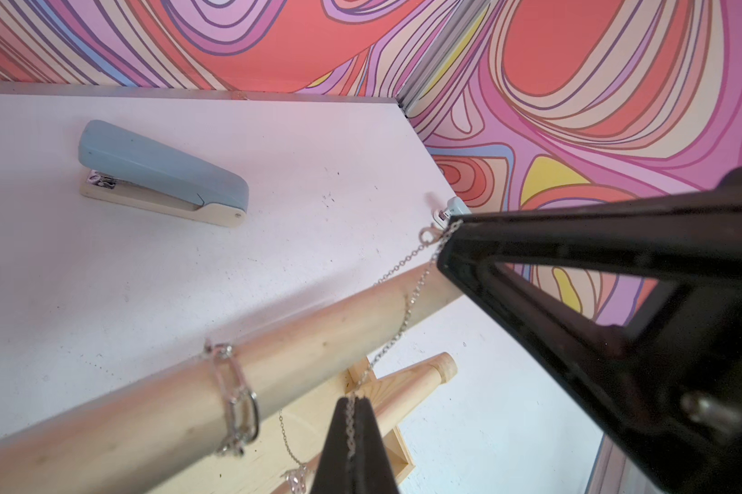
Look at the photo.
Q1. Which lies at the greater depth: the blue stapler at column 162, row 173 or the jewelry display stand at column 138, row 419?
A1. the blue stapler

Q2. Planning a pinch grasp on the blue stapler at column 162, row 173: how wide is it?
A2. roughly 6.8cm

Q3. How far is it from the blue stapler at column 162, row 173 over to the jewelry display stand at column 138, row 419?
A3. roughly 28.2cm

